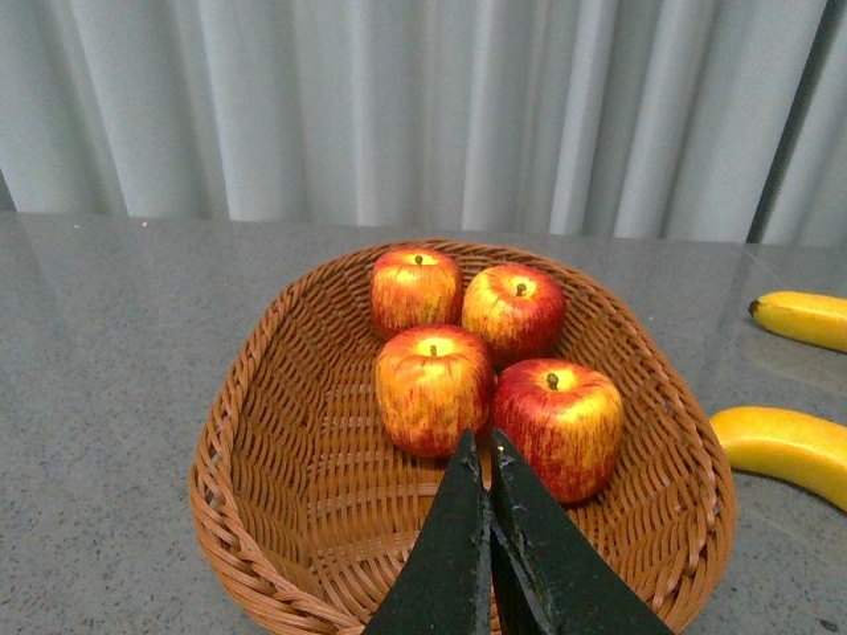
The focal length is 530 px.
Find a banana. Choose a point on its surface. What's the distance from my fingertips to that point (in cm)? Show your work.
Where the fingertips would meet: at (469, 436), depth ≈ 10.2 cm
Banana: at (798, 449), depth ≈ 29.1 cm
Ahead = object depth - fingertip depth = 29.1 - 10.2 = 18.9 cm
Right of the fingertips ≈ 20.0 cm
Down from the fingertips ≈ 4.7 cm
Total distance = √(ahead² + right² + down²) = √(18.9² + 20.0² + 4.7²) = 27.9 cm
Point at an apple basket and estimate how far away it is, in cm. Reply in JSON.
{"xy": [310, 508], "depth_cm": 26.5}
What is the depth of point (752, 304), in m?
0.454
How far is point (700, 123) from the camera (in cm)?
59.1
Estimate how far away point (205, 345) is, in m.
0.420
